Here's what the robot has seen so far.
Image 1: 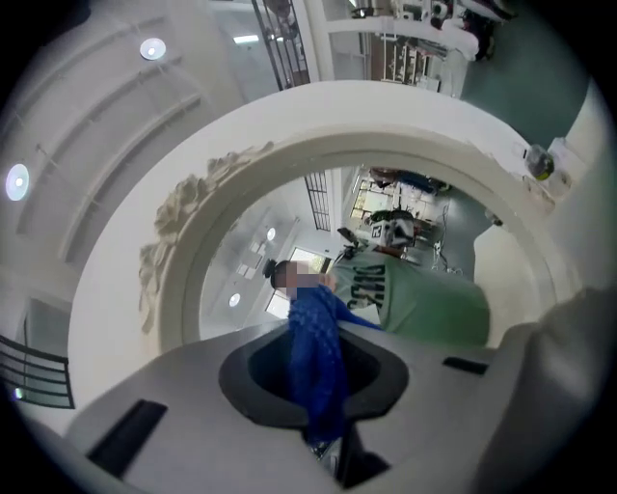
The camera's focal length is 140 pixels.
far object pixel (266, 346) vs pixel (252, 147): pixel (252, 147)
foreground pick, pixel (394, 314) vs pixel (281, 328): pixel (281, 328)
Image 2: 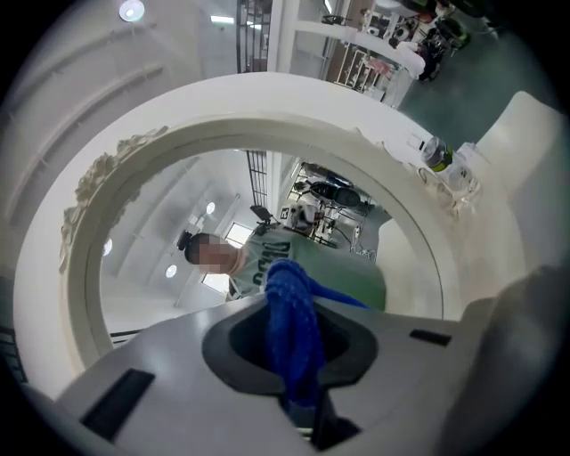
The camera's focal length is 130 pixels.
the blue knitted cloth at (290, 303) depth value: 0.08 meters
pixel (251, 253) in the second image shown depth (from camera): 0.64 meters
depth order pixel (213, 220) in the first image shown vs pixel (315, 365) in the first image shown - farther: pixel (213, 220) in the first image shown
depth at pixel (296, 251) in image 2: 0.59 meters
